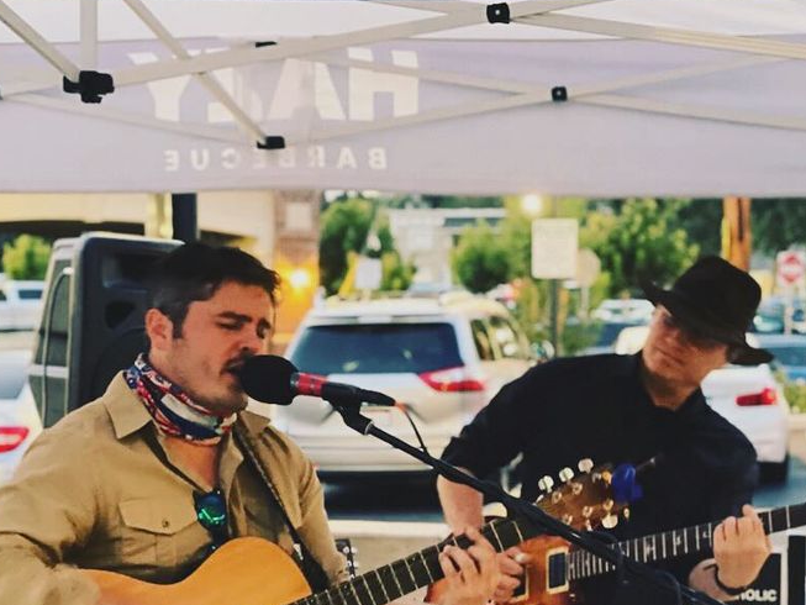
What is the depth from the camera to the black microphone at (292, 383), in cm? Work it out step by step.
Edge pixels: (246, 394), (391, 397)
Real size across the view ~ 24.6 cm
Size in the image = sqrt((391 - 246)**2 + (397 - 394)**2) = 145 px
Focal length ~ 1560 px
Distance from the camera = focal length * real size / size in the image = 1560 * 24.6 / 145 = 264.7 cm
